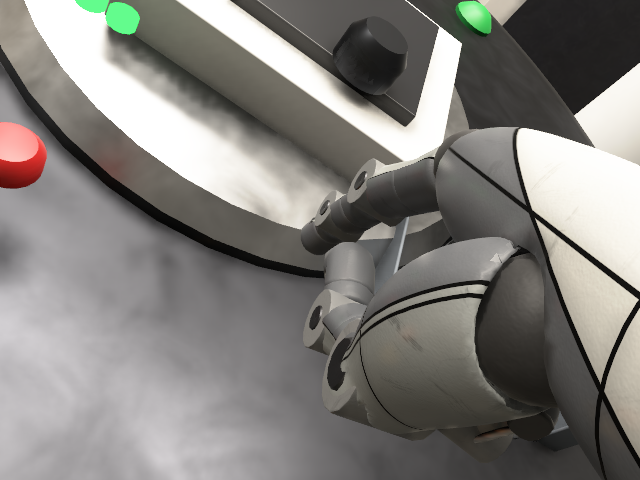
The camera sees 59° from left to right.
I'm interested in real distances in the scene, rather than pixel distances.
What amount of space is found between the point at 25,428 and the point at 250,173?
22.6 cm

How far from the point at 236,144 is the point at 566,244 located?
0.382 metres

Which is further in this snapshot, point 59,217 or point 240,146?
point 240,146

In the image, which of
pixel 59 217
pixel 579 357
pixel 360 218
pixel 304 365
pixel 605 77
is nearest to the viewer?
pixel 579 357

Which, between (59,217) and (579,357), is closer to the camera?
(579,357)

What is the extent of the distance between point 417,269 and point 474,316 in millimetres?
16

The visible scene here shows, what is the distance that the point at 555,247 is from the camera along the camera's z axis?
80 millimetres

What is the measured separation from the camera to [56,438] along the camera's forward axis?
299mm

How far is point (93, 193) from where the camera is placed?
388 millimetres

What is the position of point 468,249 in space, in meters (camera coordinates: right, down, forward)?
(0.024, 0.002, 0.093)

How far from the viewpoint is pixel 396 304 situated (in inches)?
3.89

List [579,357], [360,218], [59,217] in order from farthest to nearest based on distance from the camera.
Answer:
[59,217] → [360,218] → [579,357]

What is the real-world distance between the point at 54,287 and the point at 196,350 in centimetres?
9.5

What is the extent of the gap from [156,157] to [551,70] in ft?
5.664

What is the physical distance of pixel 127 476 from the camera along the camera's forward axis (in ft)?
1.010

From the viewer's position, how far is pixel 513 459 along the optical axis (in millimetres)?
464

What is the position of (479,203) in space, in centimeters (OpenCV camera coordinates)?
(3.0, -0.7, 10.5)

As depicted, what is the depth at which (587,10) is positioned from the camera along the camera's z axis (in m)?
1.663

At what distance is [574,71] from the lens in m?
1.794

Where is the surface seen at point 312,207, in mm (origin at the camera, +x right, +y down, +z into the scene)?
(-6, -26, 447)

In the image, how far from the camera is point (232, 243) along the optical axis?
411 millimetres

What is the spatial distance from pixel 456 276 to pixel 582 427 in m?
0.029

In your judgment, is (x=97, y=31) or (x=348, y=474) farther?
(x=97, y=31)
